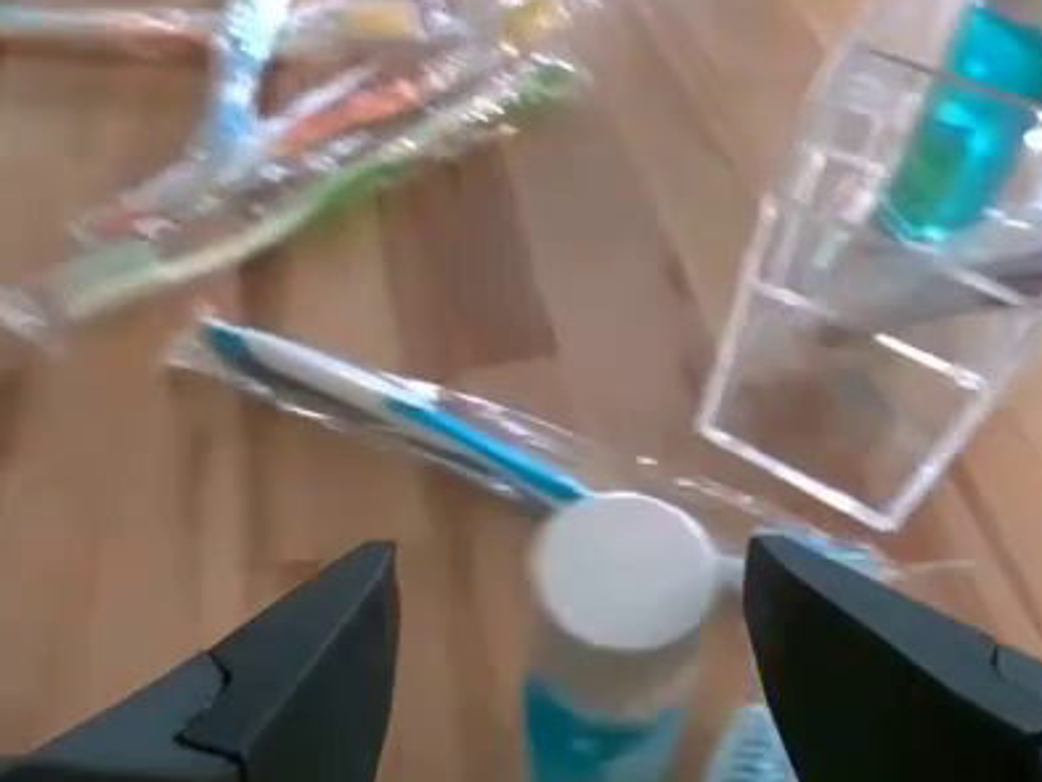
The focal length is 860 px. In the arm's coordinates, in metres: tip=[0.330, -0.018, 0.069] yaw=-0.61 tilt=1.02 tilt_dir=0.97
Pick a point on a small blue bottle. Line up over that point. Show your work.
Small blue bottle: at (1014, 49)
Going straight down, the gripper lands at: (587, 565)
Offset right in the image ≈ 0.108 m
Offset up in the image ≈ 0.137 m
Image right, in the arm's axes = (cos(yaw), sin(yaw)) = (cos(-0.61), sin(-0.61)) = (0.820, -0.573)
Image up, in the arm's axes = (-sin(yaw), cos(yaw)) = (0.573, 0.820)
Move = offset right × image right + offset up × image up = 0.108 × (0.820, -0.573) + 0.137 × (0.573, 0.820) = (0.167, 0.050) m
New position = tip + move = (0.330, -0.018) + (0.167, 0.050) = (0.497, 0.032) m
Distance to move = √(0.167² + 0.050²) = 0.174 m
Lined up already (within 0.02 m)? 0.174 ≥ 0.02, so no
